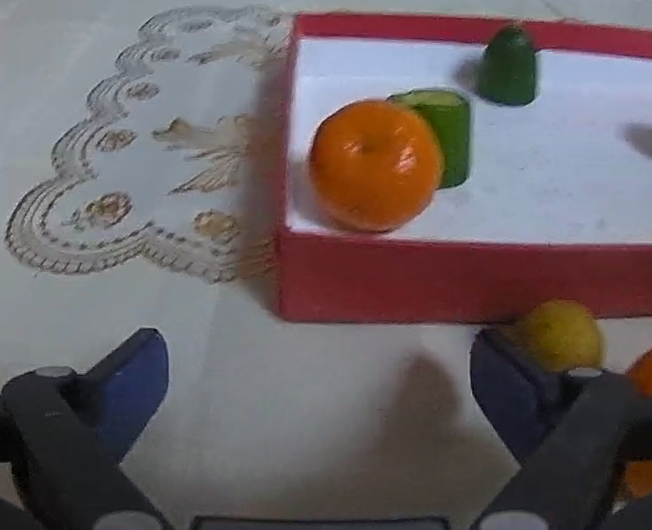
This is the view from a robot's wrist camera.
**Question:** how far away is the spot at pixel [31, 316] from the camera in this shot
Tell me briefly.
**Answer:** The camera is 19.2 cm from the spot at pixel [31, 316].

**Question:** I'm wondering how far the spot at pixel [352, 498] is from the spot at pixel [610, 363]. Tell me briefly.
**Answer:** approx 8.8 cm

**Question:** Taking 20 cm as the threshold, is the spot at pixel [352, 498] beyond it from the camera?
**Answer:** nope

**Question:** Tell me the distance from the camera to the spot at pixel [149, 6]. Tell me briefly.
**Answer:** About 42.4 cm from the camera.

**Question:** Estimate the distance between the camera and the spot at pixel [191, 79]. Tell me briefly.
**Answer:** Approximately 32.6 cm.

